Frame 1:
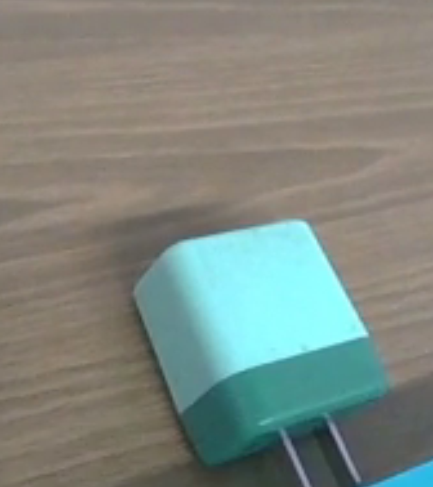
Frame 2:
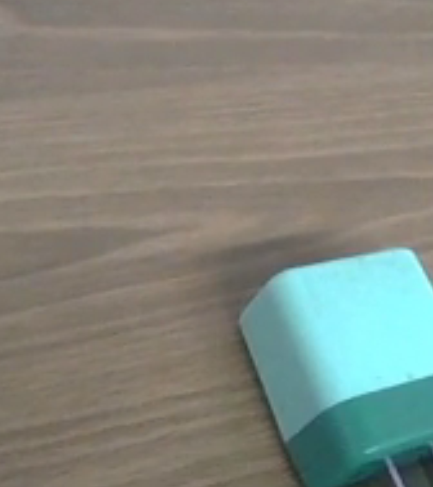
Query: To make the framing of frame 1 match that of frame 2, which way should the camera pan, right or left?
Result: left
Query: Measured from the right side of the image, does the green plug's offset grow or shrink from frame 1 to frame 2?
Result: shrink
